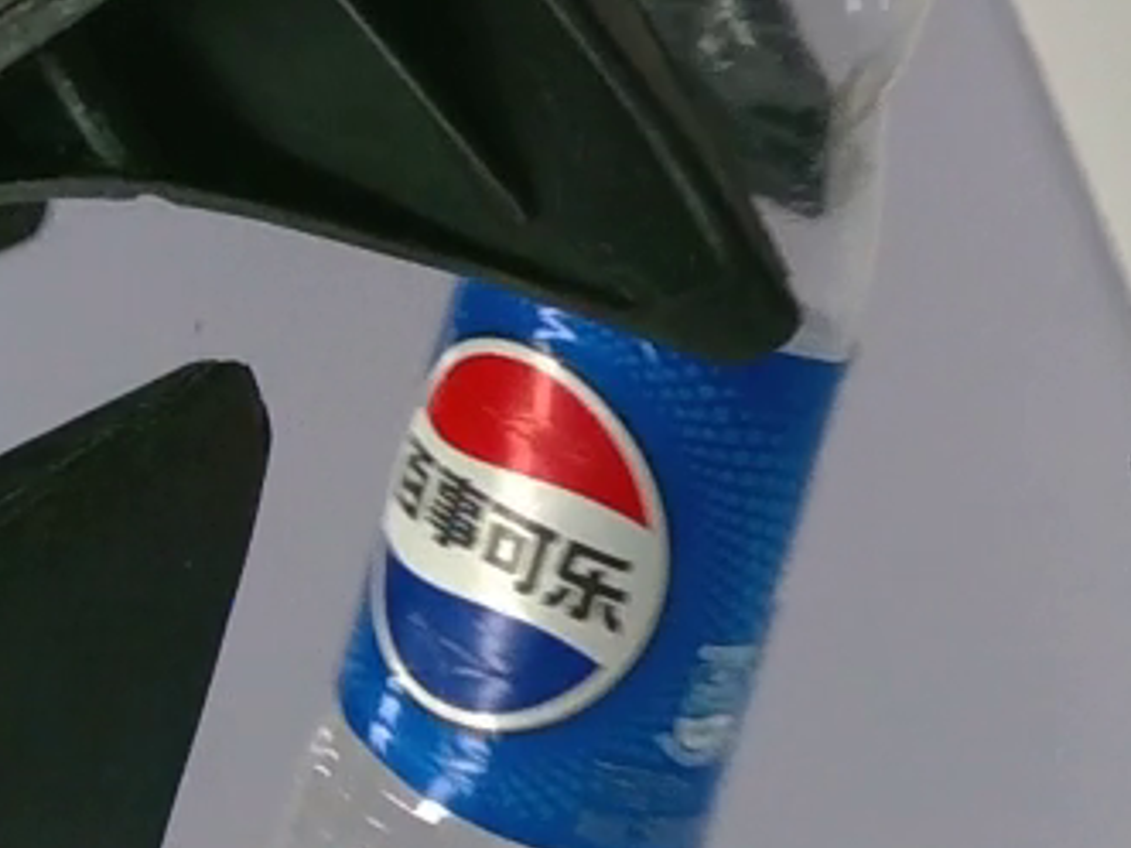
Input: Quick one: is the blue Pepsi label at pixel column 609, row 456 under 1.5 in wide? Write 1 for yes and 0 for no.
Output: 0
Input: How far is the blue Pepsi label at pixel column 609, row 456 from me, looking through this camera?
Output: That's 19 cm.
